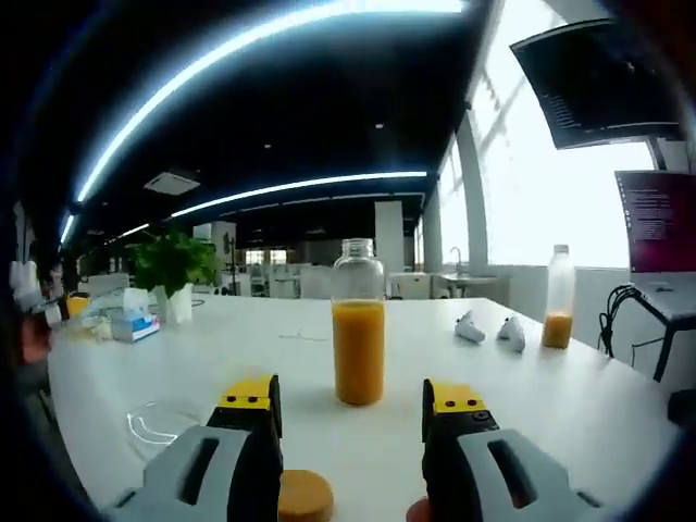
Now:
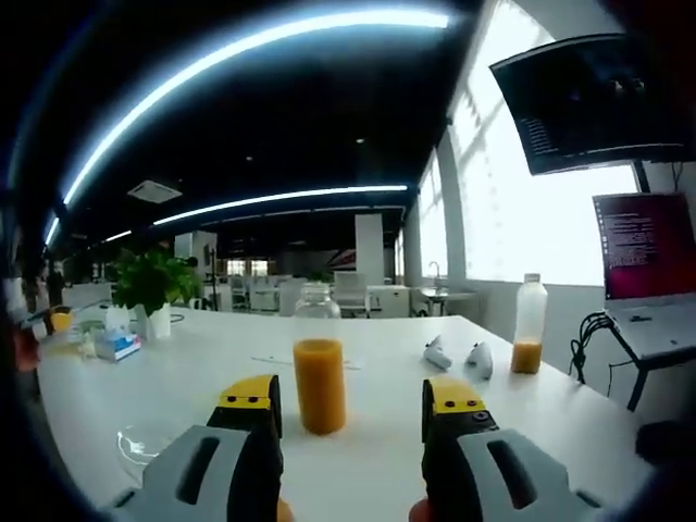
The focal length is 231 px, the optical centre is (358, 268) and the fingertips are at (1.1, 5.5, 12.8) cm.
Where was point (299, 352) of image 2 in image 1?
[340, 314]
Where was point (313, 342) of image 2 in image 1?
[354, 303]
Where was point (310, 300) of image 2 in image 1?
[352, 255]
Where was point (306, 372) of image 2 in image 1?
[346, 336]
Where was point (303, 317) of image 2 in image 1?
[344, 275]
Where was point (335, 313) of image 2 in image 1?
[378, 272]
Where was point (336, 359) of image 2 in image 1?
[378, 322]
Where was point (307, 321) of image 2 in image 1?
[348, 280]
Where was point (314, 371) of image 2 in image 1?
[355, 335]
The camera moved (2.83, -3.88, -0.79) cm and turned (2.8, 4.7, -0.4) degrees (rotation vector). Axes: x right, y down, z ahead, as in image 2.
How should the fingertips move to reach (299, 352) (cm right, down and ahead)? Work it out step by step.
Same point in image 1: (340, 314)
Lens distortion: too large to triangulate
Estimated depth: about 26.4 cm
Right of the camera: about -7.2 cm
Down from the camera: about 10.4 cm
From the fingertips = (right, down, depth) - fingertips = (-7.2, 10.4, 26.4) - (1.1, 5.5, 12.8) = (-8.3, 4.9, 13.6) cm
Between the fingers? no
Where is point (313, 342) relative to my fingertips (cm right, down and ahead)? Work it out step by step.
Same point in image 1: (354, 303)
Lens distortion: too large to triangulate
Estimated depth: about 26.1 cm
Right of the camera: about -5.3 cm
Down from the camera: about 8.7 cm
From the fingertips = (right, down, depth) - fingertips = (-5.3, 8.7, 26.1) - (1.1, 5.5, 12.8) = (-6.4, 3.2, 13.3) cm
Between the fingers? no
